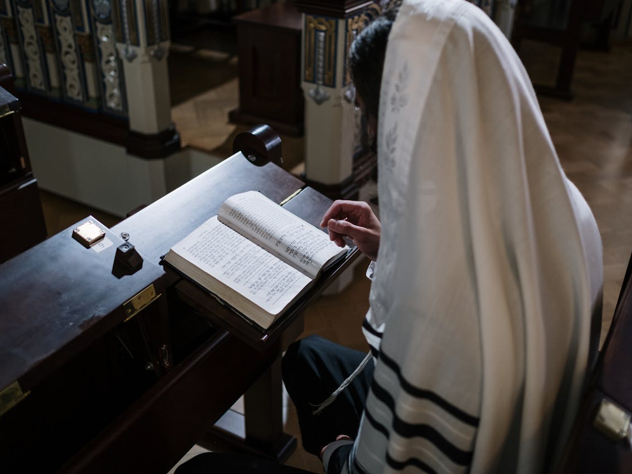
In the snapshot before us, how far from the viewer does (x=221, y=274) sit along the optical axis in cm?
147

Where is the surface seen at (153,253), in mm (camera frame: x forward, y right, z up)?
(1596, -384, -38)

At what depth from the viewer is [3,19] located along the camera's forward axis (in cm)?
408

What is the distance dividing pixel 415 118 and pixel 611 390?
505mm

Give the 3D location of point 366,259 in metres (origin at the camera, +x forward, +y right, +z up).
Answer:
(3.66, 0.27, -0.12)

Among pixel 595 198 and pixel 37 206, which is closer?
pixel 37 206

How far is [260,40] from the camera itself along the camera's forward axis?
3.81 m

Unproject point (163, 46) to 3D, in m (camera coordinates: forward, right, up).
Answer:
(3.61, -0.81, 1.02)

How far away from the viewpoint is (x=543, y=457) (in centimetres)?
107

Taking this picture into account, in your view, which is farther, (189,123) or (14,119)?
(189,123)

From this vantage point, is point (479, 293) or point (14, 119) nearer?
point (479, 293)

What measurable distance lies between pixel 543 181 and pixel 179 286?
0.85 m

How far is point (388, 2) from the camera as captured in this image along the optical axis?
307cm

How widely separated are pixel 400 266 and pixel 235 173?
1029mm

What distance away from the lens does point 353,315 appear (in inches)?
125

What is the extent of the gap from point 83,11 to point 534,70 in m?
3.79

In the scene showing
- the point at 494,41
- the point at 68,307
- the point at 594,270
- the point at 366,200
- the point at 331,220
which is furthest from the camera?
the point at 366,200

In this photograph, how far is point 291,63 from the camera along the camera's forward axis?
148 inches

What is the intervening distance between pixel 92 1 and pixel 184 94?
3.74 feet

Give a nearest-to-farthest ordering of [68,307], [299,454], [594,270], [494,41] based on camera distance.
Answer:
[494,41] → [594,270] → [68,307] → [299,454]

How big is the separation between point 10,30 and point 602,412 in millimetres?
4147

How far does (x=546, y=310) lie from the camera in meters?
1.00

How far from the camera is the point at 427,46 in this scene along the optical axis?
0.88 meters
